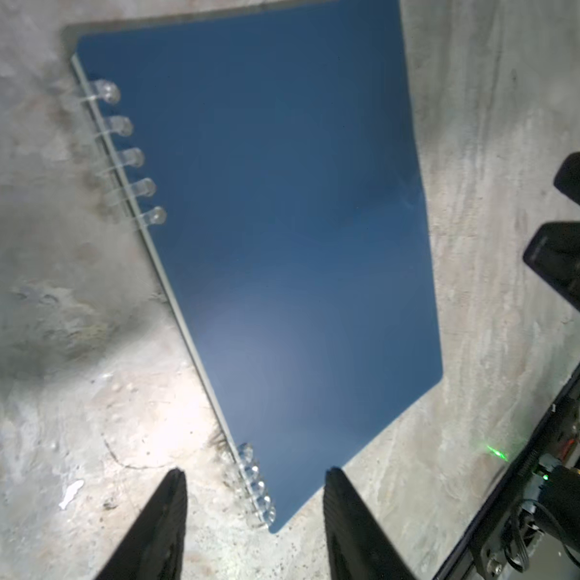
Q: How far forward of the tool tip is the dark blue notebook at (265,103), along the tool axis (meters)? Tell me briefly.
A: The dark blue notebook at (265,103) is 0.101 m ahead.
Q: alignment move for the dark blue notebook at (265,103) (meters)? Tell me briefly.
A: Shift 0.005 m to the right and 0.094 m up.
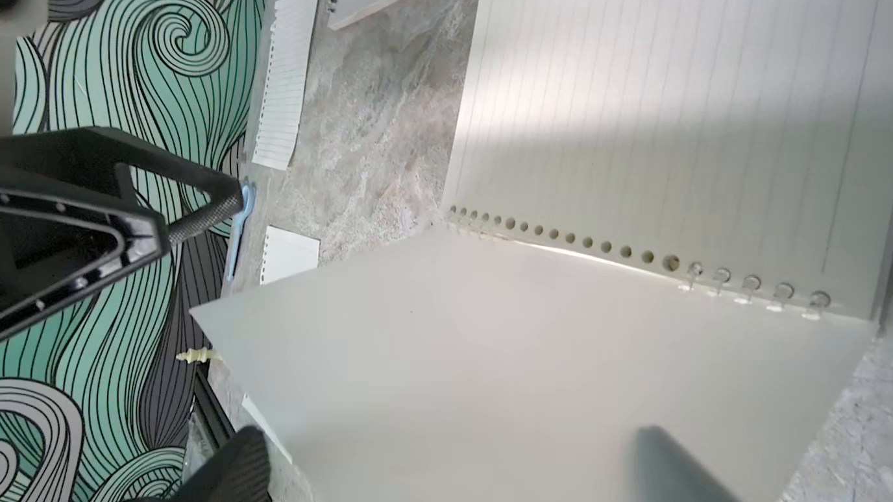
Q: How far forward of the tool tip is the lined page at (688,119), along the tool axis (meters)? Tell me briefly.
A: The lined page at (688,119) is 0.121 m ahead.
Q: alignment move for the lined page at (688,119) (meters)? Tell me briefly.
A: Shift 0.104 m to the right and 0.035 m up.
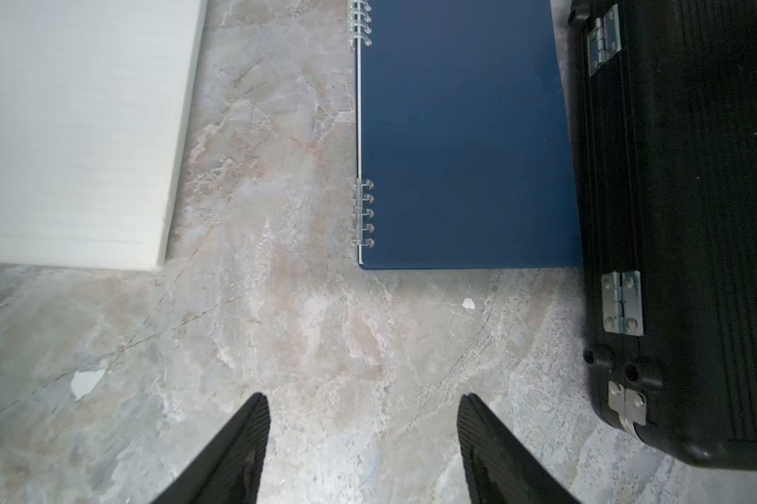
Q: How far forward of the tool tip is the blue notebook at (466,188), along the tool axis (meters)? Tell me briefly.
A: The blue notebook at (466,188) is 0.143 m ahead.
Q: alignment move for the blue notebook at (466,188) (meters)? Tell me briefly.
A: Shift 0.078 m to the right and 0.032 m up.
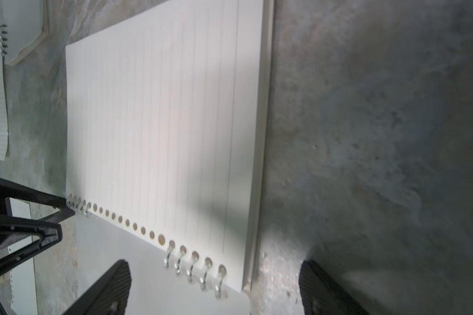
Q: How far forward of the tool tip is the cream notebook at (168,76), along the tool axis (meters)? Tell me briefly.
A: The cream notebook at (168,76) is 0.083 m ahead.
Q: alignment move for the cream notebook at (168,76) (meters)? Tell me briefly.
A: Shift 0.029 m to the left and 0.069 m up.
